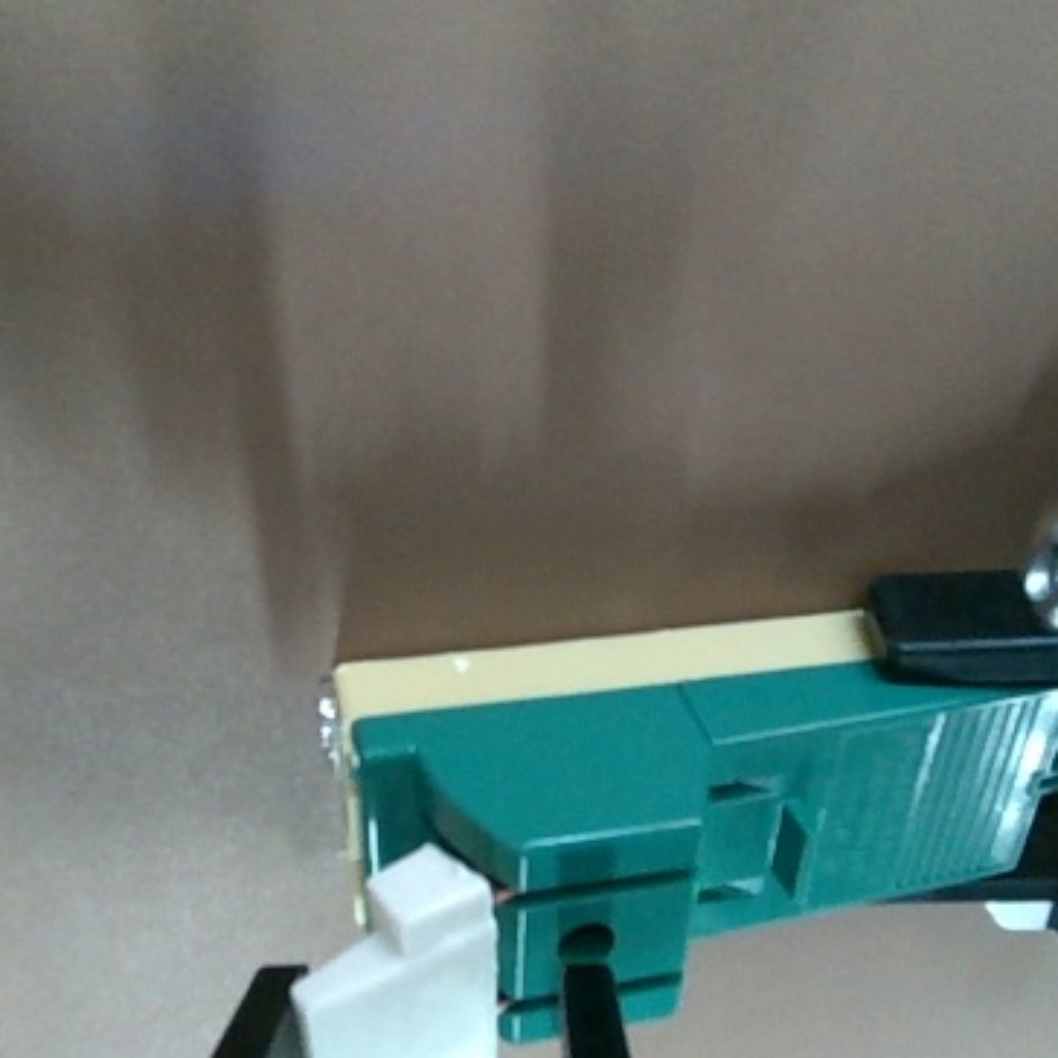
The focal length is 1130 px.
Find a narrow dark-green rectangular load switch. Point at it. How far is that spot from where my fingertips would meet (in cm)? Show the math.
Where the fingertips would meet: pixel (435, 1042), depth: about 16.4 cm
Narrow dark-green rectangular load switch: pixel (649, 789), depth: about 16.1 cm
Forward = object depth - fingertip depth = 16.1 - 16.4 = -0.3 cm
Right of the fingertips: about 3.1 cm
Down from the fingertips: about -3.7 cm
Straight-line distance = sqrt(forward^2 + right^2 + down^2) = sqrt((-0.3)^2 + 3.1^2 + (-3.7)^2) = 4.8 cm
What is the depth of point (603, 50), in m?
0.141
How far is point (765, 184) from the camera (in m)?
0.154
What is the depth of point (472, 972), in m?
0.153
